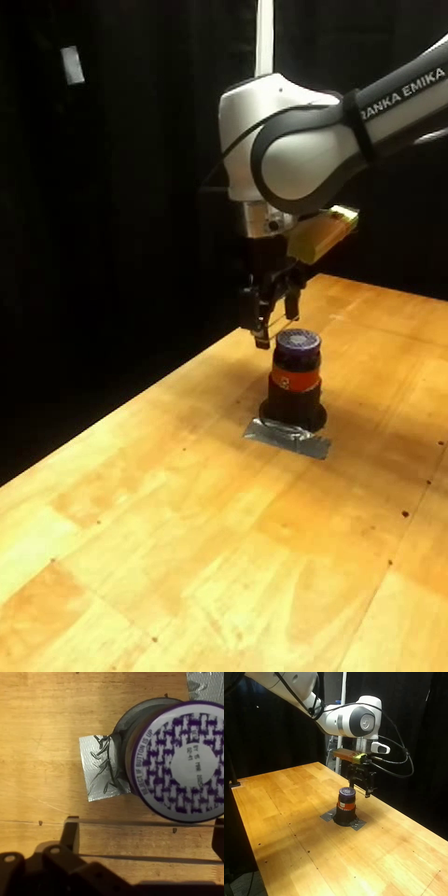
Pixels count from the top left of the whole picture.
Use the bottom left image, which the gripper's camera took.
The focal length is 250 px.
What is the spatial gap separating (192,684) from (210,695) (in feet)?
0.068

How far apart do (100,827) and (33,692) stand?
0.537 ft

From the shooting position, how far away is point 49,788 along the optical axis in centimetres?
28.4

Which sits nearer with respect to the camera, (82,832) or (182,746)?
(182,746)

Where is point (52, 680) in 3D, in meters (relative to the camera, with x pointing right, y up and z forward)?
(-0.062, 0.107, 0.262)

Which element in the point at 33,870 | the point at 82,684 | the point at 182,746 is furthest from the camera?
the point at 82,684

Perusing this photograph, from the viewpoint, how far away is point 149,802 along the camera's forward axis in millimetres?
141

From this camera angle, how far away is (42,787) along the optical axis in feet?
0.931

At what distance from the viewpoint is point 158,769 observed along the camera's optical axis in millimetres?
137

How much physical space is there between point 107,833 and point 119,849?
24 millimetres

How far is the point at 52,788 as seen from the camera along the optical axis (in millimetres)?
283

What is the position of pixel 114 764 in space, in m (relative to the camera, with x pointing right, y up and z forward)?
(0.002, 0.021, 0.272)

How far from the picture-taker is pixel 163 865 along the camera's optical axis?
0.970 ft

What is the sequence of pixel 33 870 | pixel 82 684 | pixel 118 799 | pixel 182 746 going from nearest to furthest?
pixel 33 870 → pixel 182 746 → pixel 82 684 → pixel 118 799

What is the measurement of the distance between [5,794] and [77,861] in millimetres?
214

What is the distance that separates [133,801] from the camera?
0.925 ft

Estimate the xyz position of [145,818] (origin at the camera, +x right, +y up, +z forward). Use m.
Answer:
(0.037, -0.039, 0.285)

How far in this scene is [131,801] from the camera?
0.926 feet

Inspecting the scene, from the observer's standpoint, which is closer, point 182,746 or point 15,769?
point 182,746

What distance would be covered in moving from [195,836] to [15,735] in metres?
0.229

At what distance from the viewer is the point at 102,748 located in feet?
0.891

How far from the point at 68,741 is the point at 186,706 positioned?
0.545 feet
